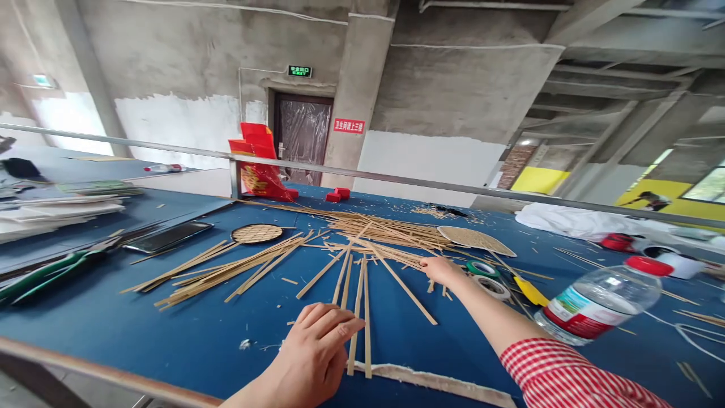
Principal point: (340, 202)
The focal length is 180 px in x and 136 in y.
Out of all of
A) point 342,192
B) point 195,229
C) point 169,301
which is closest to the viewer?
point 169,301

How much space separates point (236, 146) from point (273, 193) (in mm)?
290

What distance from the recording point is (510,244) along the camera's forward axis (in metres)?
0.75

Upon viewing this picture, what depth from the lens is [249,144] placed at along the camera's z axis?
723mm

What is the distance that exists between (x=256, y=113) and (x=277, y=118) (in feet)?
1.00

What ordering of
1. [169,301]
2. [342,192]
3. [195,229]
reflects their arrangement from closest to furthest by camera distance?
1. [169,301]
2. [195,229]
3. [342,192]

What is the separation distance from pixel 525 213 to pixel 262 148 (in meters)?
1.65

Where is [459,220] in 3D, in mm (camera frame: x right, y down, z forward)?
(651, 130, 971)

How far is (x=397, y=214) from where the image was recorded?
2.988 ft

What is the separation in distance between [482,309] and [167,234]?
0.74 meters

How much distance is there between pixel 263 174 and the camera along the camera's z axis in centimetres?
76.5

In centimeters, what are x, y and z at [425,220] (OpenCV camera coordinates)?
(41.5, 11.9, 87.3)

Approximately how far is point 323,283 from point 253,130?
2.662 ft

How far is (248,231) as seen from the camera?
54.8 cm

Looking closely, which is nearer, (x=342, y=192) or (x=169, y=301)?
(x=169, y=301)

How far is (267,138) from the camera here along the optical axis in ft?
2.49

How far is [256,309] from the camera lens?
302 mm

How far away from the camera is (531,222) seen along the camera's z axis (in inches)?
42.93

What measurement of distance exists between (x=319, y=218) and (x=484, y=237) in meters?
0.69

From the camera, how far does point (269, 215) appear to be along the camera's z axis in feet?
2.32

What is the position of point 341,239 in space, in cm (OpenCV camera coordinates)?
(0.2, 15.9, 56.5)
